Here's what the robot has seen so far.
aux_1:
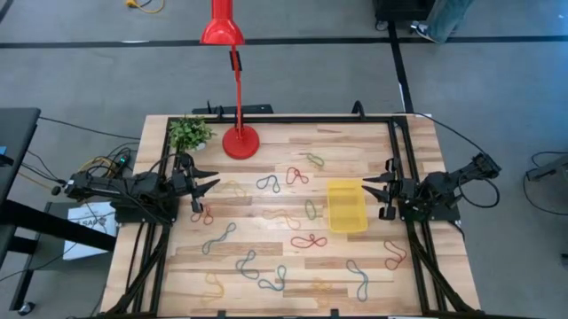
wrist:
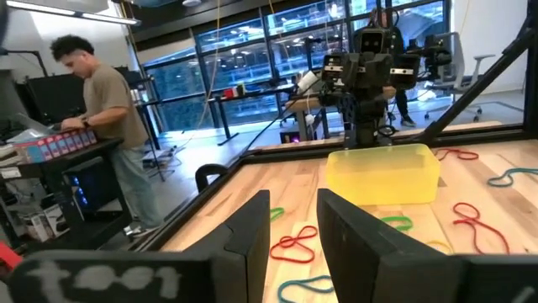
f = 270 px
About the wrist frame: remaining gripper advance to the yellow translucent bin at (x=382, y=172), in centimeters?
32.2 cm
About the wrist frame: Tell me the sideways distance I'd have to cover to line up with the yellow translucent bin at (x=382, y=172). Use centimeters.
Right 17.6 cm
